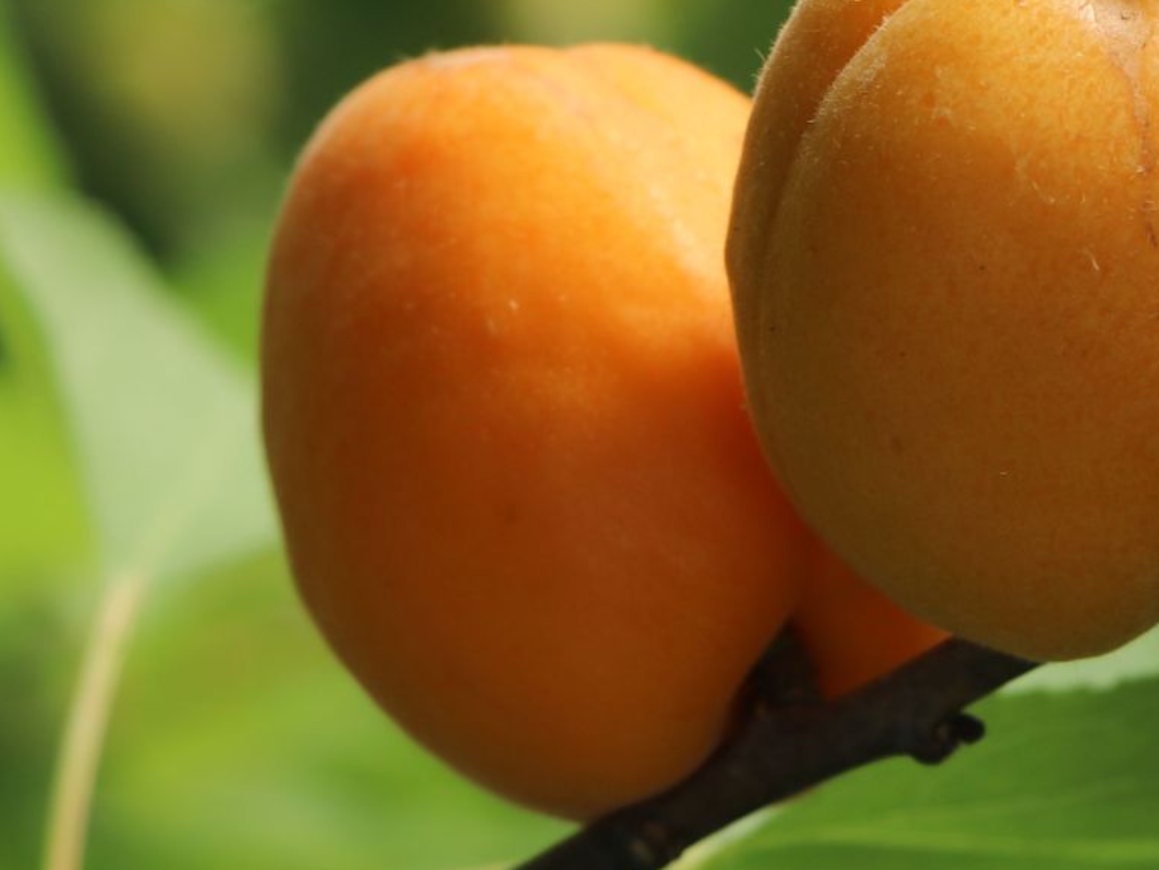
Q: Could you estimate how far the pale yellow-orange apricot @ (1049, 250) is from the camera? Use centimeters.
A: 22.2 cm
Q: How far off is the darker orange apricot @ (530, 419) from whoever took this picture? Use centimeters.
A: 25.2 cm
